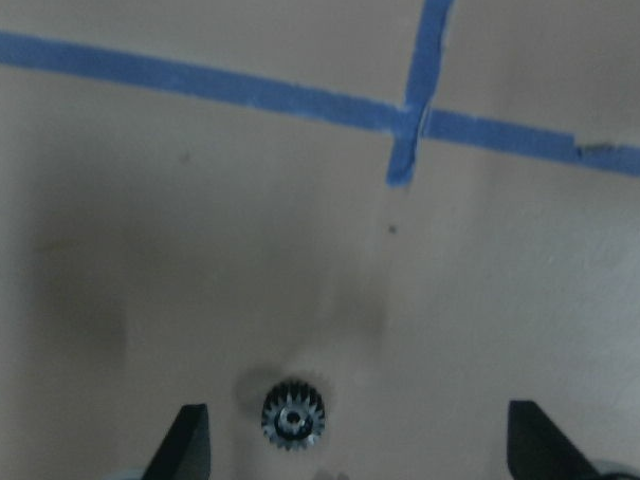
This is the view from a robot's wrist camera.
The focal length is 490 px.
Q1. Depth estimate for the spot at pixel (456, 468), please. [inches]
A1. 7.4 in

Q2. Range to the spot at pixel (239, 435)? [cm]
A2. 18.0 cm

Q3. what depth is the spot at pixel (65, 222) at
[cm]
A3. 16.2 cm

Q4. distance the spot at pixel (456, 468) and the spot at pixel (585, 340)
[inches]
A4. 2.7 in

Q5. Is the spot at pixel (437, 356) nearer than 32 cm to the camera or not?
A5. yes

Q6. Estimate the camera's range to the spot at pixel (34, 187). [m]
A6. 0.160 m

